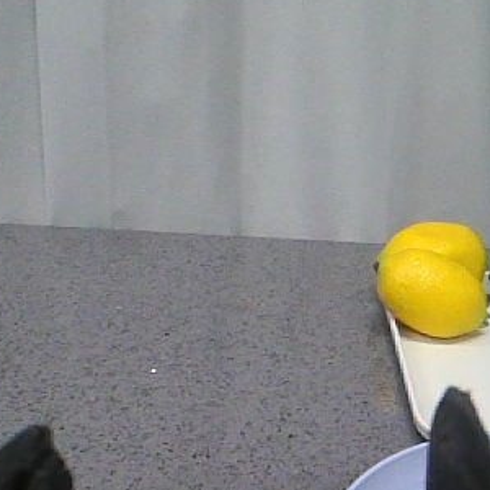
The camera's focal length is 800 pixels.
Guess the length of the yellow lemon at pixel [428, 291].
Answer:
3.2 in
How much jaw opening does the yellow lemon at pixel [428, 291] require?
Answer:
2.1 in
